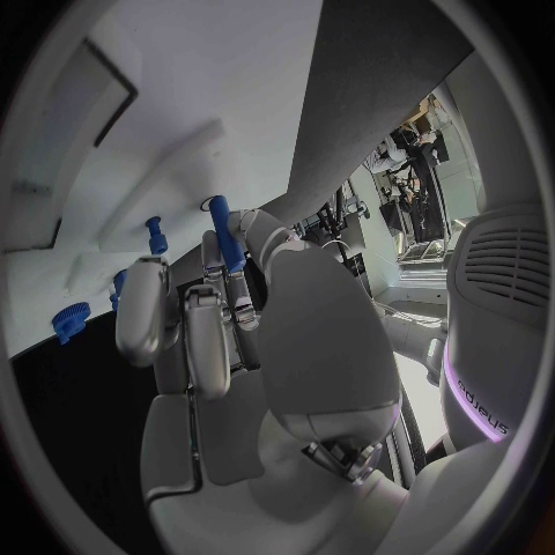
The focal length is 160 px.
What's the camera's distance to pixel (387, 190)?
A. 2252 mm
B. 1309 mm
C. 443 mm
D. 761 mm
A
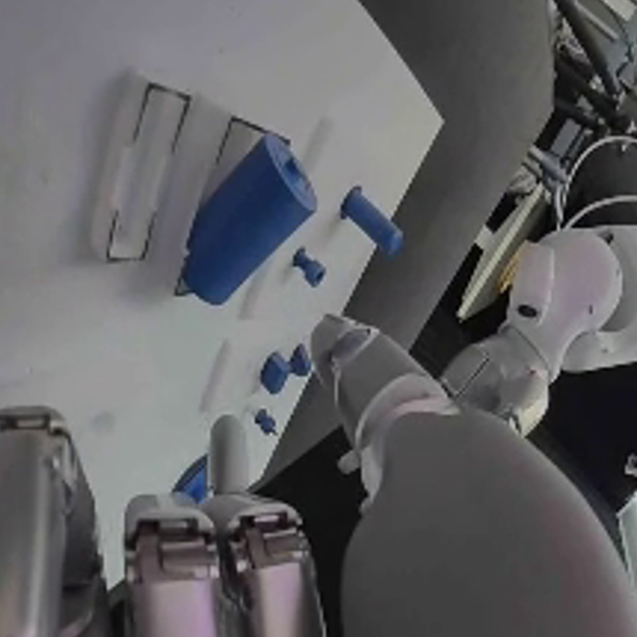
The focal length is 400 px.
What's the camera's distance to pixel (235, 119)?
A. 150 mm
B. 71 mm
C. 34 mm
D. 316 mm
A
